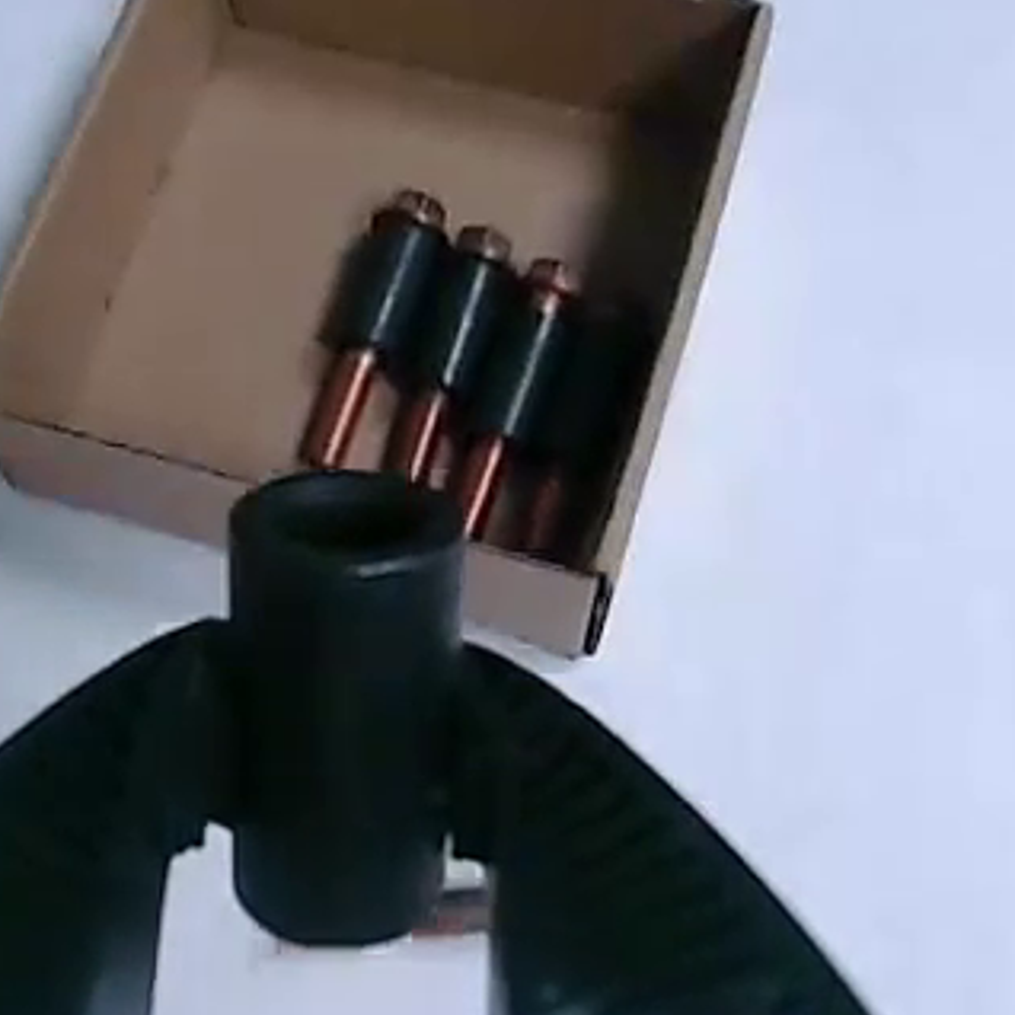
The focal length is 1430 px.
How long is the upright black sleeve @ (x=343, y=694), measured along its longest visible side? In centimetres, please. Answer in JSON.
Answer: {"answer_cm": 4.4}
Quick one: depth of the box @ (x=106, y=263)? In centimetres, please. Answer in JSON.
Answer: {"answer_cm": 36.6}
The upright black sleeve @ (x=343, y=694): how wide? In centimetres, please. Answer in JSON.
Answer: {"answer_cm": 2.1}
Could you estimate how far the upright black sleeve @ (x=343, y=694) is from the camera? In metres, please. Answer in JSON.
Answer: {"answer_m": 0.123}
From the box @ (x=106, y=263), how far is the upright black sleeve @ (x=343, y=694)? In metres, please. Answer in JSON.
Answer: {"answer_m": 0.262}
